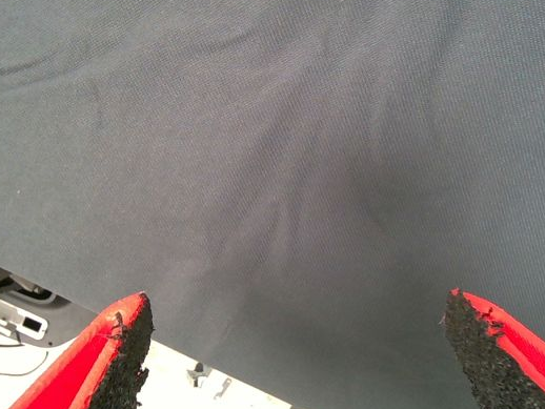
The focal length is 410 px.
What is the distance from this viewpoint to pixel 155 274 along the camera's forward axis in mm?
173

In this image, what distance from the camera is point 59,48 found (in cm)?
14.5

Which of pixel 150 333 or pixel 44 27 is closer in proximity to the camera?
pixel 150 333

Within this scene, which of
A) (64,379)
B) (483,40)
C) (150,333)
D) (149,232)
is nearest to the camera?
(64,379)

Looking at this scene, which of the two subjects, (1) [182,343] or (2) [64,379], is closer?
(2) [64,379]

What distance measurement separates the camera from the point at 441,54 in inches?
5.60

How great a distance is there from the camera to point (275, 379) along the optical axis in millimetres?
189

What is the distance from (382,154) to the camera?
0.154 metres

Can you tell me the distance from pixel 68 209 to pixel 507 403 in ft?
0.525

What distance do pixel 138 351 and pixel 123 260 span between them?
0.095m

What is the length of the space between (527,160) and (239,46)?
4.51 inches

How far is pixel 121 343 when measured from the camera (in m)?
0.075

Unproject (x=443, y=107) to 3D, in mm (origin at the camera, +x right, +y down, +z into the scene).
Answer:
(62, -35, 148)

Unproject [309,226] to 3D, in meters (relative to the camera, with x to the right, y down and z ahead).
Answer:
(0.015, 0.009, 0.164)

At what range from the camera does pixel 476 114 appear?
0.486ft

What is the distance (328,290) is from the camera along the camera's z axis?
0.568 ft

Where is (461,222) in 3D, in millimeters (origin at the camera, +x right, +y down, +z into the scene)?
(75, 7, 161)

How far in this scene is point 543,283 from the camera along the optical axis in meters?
0.168

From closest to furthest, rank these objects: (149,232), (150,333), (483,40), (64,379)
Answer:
(64,379), (150,333), (483,40), (149,232)

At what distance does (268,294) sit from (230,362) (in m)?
0.040

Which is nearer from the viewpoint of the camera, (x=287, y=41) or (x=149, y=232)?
(x=287, y=41)

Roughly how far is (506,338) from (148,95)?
13.3cm

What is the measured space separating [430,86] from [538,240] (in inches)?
3.03
